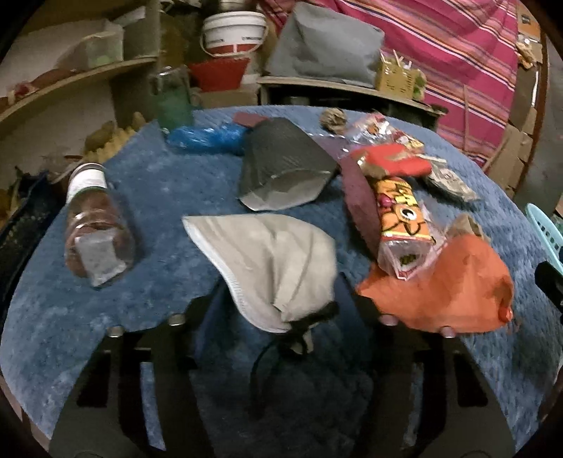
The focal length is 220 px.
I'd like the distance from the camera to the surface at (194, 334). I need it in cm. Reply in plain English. The camera sees the surface at (194, 334) at a depth of 7.0 centimeters.
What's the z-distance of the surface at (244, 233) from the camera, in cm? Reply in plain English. The range from the camera to the surface at (244, 233) is 12.2 centimeters.
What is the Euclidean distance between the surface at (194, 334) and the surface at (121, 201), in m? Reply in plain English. A string stretched from the surface at (194, 334) to the surface at (121, 201) would measure 0.196 meters.
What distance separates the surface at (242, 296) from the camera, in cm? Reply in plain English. The distance from the camera to the surface at (242, 296) is 9.7 centimeters.
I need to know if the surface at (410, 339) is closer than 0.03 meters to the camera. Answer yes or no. No.
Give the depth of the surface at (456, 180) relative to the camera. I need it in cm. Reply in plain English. The range from the camera to the surface at (456, 180) is 22.7 centimeters.
